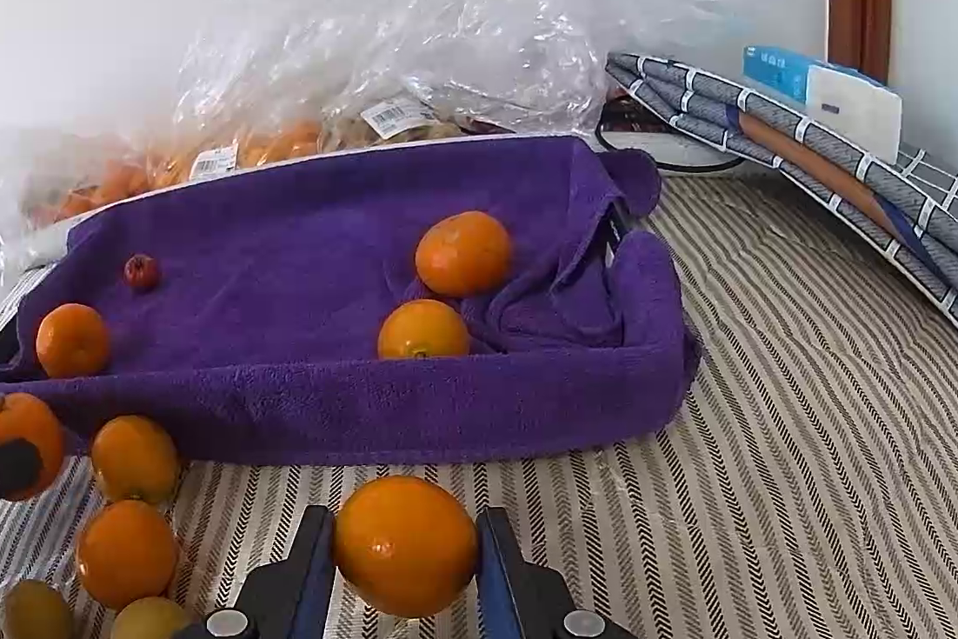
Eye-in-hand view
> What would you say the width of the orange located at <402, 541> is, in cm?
3.1
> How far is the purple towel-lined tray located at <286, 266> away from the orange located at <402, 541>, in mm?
211
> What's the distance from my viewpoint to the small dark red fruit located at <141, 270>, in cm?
28.5
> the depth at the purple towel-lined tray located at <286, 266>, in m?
0.281
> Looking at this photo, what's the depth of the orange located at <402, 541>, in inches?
4.1
